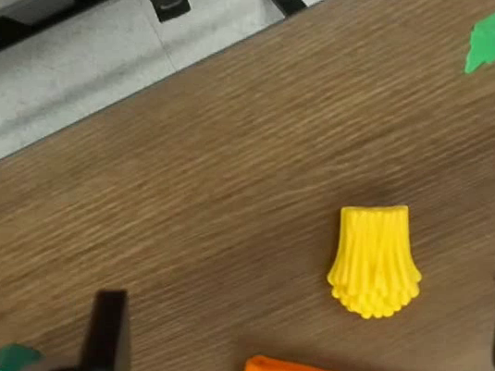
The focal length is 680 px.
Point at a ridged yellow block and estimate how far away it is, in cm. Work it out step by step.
Pixel: (373, 278)
Endpoints: (373, 208), (375, 318)
Size in pixels = sqrt((375 - 373)**2 + (318 - 208)**2) = 110 px
Physical size ~ 6.7 cm
Distance from the camera = focal length * physical size / size in pixels = 680 * 6.7 / 110 = 41.4 cm
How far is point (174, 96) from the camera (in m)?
0.394
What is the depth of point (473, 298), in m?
0.432
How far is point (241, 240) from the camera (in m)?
0.415
